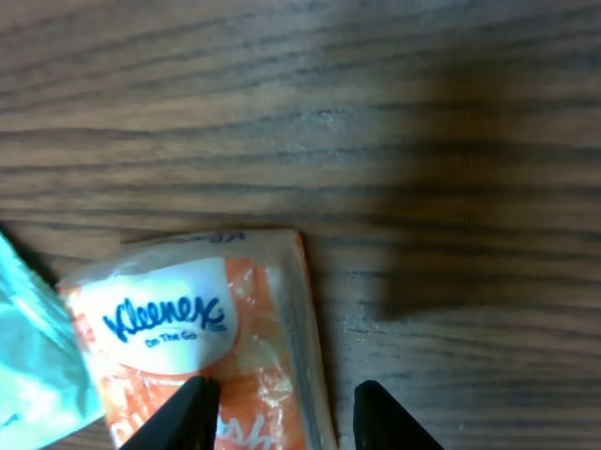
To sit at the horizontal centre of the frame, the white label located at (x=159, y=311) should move right.
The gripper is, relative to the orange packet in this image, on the right.
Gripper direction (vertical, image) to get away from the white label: down.
